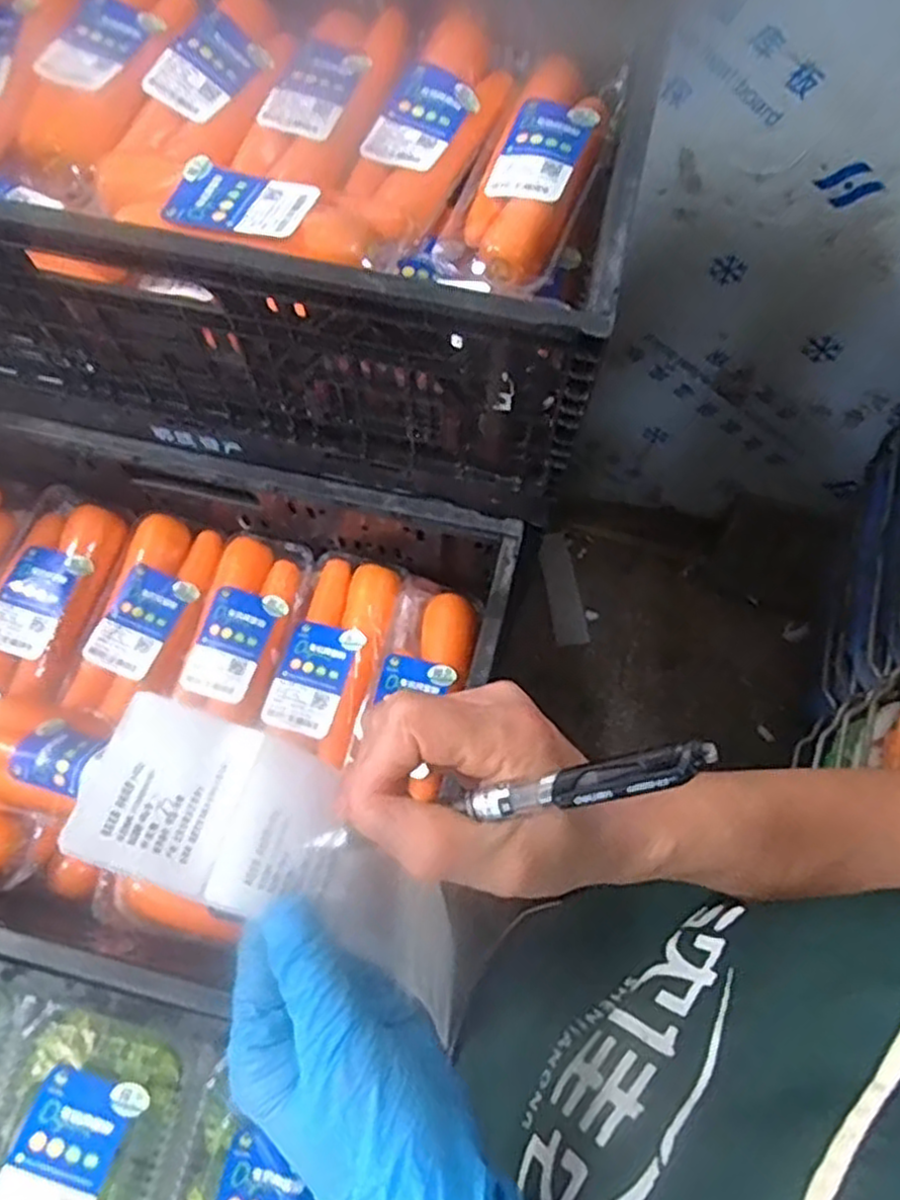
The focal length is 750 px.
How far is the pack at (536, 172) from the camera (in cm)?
57.3
